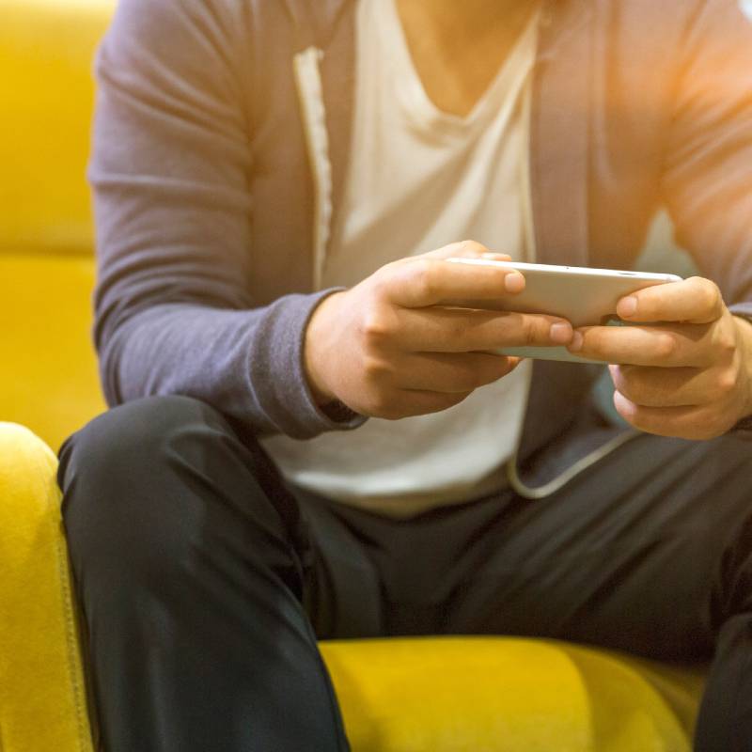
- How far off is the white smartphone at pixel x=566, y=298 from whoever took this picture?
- That's 0.941 m.
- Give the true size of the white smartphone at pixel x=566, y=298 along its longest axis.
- Around 0.143 m long.
